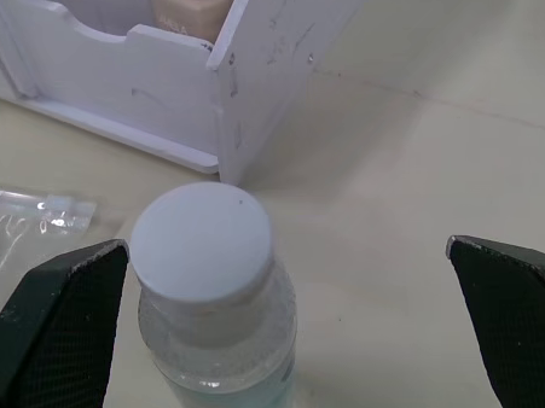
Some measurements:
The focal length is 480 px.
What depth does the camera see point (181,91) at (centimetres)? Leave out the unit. 19.2
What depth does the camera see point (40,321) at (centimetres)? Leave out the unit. 6.2
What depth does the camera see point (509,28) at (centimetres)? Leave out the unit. 30.3
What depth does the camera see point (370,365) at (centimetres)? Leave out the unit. 17.3
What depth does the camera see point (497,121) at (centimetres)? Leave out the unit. 25.4
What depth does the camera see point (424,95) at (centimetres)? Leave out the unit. 26.5
